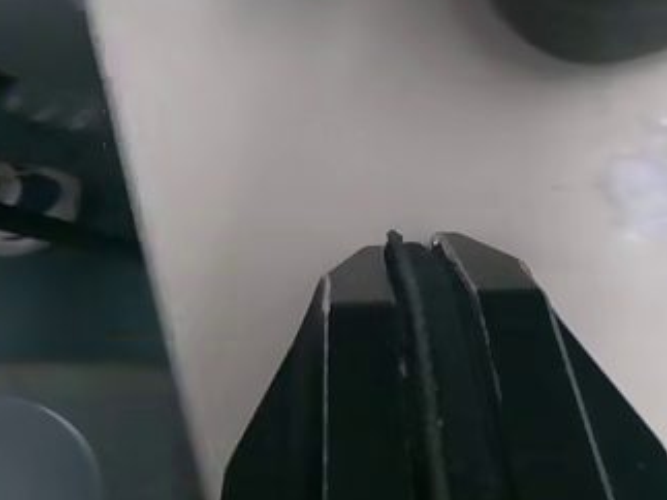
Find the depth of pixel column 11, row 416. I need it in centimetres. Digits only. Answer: 23.5
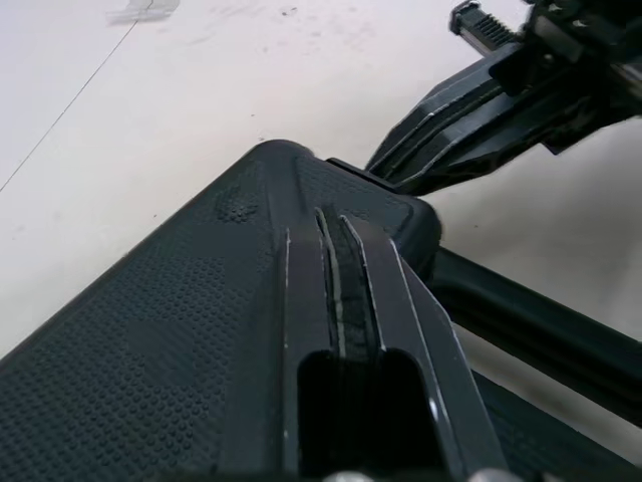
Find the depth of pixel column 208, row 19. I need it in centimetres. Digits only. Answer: 30.2
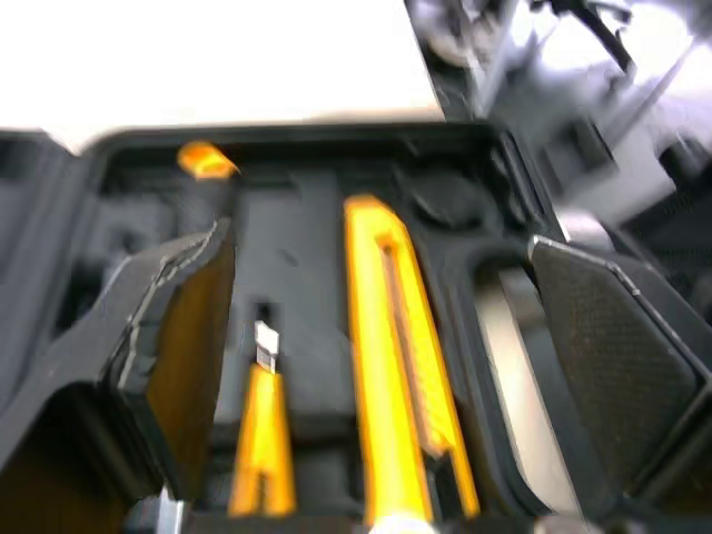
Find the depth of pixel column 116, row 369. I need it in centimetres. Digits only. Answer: 5.4
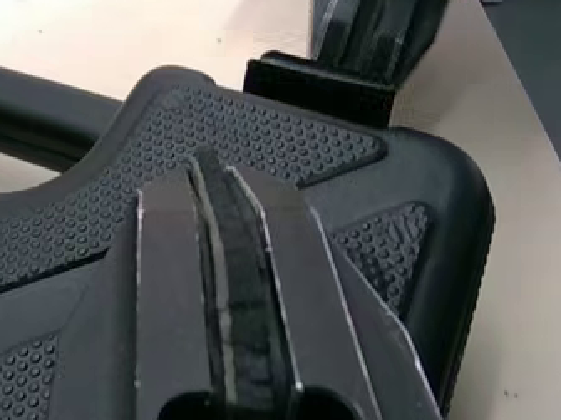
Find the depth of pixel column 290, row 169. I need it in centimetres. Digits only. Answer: 11.7
